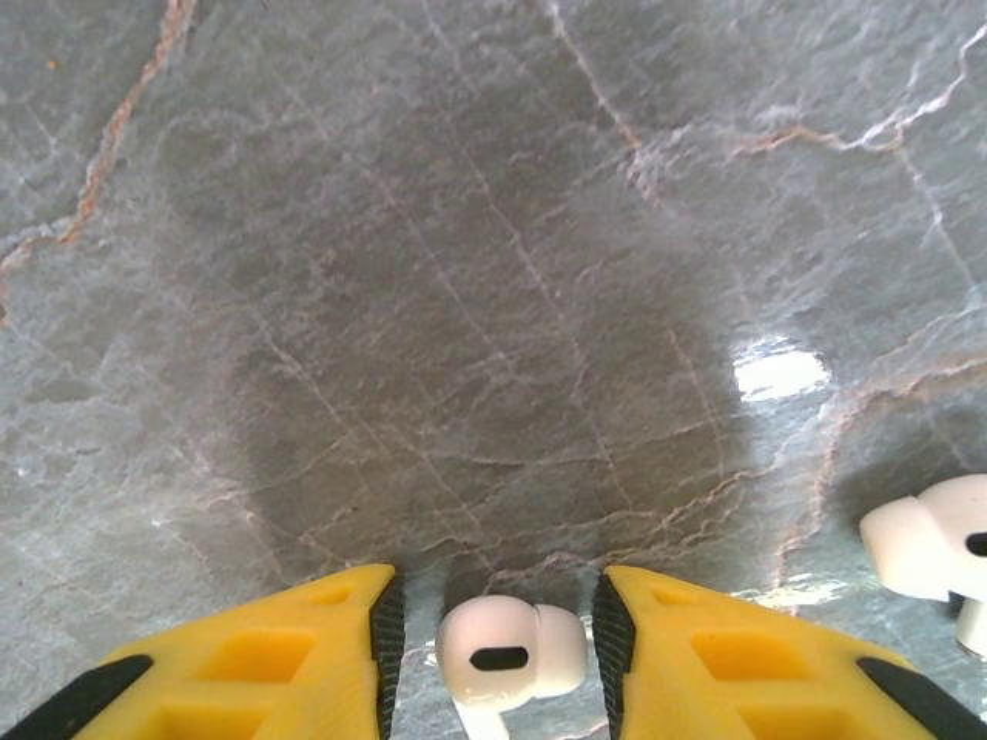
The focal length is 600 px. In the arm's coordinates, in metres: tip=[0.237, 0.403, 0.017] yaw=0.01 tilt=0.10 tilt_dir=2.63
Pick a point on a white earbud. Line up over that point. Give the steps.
White earbud: at (506, 655)
Where the gripper would land: (502, 591)
Gap right in the image ≈ 0.001 m
Gap up in the image ≈ -0.001 m
Image right, in the arm's axes = (cos(yaw), sin(yaw)) = (cos(0.01), sin(0.01)) = (1.000, 0.010)
Image up, in the arm's axes = (-sin(yaw), cos(yaw)) = (-0.010, 1.000)
Move = gap right × image right + gap up × image up = 0.001 × (1.000, 0.010) + (-0.001) × (-0.010, 1.000) = (0.001, -0.001) m
Target = tip + move = (0.237, 0.403) + (0.001, -0.001) = (0.238, 0.402) m
Distance to move = √(0.001² + (-0.001)²) = 0.001 m
Lined up before the move (within 0.02 m)? 0.001 < 0.02, so yes
